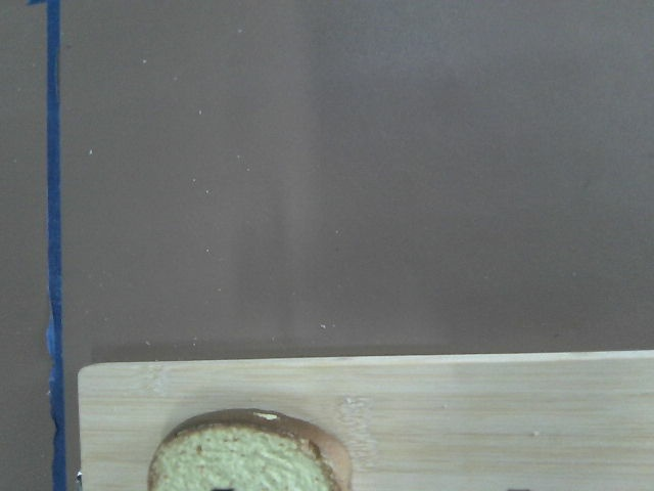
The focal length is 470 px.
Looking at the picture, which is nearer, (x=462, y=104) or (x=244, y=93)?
(x=462, y=104)

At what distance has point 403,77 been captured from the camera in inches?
10.43

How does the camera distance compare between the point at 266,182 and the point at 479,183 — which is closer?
the point at 479,183

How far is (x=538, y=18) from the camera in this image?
9.92 inches

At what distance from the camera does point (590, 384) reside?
229 mm

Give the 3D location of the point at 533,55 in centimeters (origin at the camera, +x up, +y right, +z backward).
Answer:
(10.0, 11.0, -25.2)

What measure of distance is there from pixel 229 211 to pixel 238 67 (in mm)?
87

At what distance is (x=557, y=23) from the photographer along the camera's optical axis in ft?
0.820

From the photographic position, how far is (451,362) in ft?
0.793

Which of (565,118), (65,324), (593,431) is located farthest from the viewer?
(65,324)

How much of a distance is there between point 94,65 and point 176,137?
0.077m

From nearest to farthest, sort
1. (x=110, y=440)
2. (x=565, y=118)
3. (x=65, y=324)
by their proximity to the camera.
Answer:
(x=565, y=118)
(x=110, y=440)
(x=65, y=324)

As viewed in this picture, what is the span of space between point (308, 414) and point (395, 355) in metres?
0.057

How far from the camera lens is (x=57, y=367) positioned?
30.0 cm

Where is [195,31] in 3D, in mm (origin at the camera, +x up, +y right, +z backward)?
(131, -82, -290)

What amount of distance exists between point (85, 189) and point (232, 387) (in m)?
0.158

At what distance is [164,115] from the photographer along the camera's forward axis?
0.293m

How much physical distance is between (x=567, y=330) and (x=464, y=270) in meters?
0.060

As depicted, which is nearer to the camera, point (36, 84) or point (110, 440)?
point (110, 440)

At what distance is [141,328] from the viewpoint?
29.0cm

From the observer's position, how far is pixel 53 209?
306 millimetres

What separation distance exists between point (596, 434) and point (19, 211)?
36.1 cm

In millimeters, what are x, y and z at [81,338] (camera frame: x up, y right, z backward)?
(-59, -156, -298)
